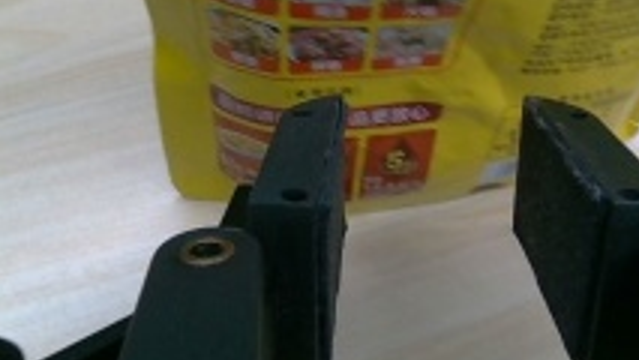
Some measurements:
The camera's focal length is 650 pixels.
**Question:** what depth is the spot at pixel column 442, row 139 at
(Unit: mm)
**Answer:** 149 mm

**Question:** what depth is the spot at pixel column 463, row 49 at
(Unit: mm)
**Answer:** 127 mm

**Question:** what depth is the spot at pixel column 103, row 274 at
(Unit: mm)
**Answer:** 170 mm

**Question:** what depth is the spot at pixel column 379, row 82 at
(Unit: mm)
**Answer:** 132 mm

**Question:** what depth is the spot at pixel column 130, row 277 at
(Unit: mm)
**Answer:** 170 mm

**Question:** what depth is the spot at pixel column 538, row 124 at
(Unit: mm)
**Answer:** 99 mm

